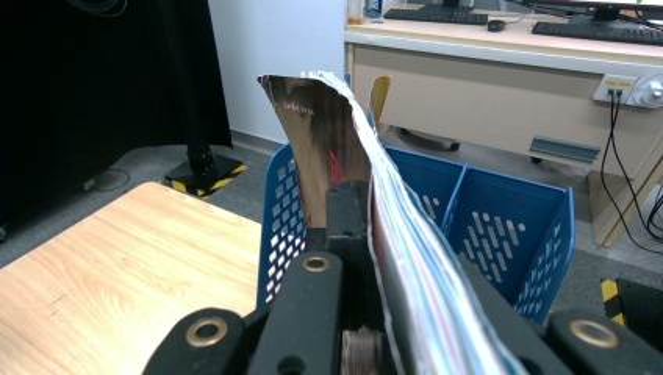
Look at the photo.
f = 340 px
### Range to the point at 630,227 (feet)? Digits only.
4.4

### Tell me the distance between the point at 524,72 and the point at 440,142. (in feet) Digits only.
2.8

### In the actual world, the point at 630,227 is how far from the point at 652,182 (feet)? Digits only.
0.9

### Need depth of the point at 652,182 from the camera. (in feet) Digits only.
3.8

